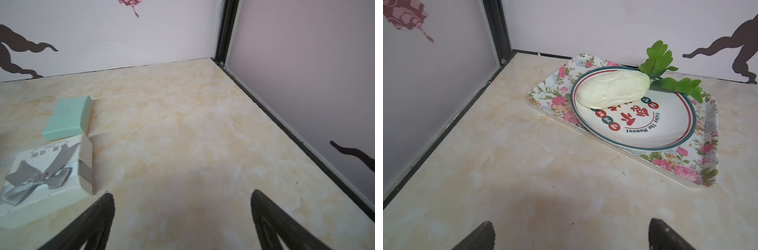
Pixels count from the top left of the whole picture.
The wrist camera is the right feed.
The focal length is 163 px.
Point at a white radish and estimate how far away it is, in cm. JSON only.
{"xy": [612, 90], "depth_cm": 24.4}
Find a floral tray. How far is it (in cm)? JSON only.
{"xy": [710, 150], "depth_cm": 22.9}
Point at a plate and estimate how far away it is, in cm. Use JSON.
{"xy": [662, 126], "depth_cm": 25.1}
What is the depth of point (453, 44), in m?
0.29
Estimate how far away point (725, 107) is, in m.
0.31
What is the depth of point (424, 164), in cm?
20.6
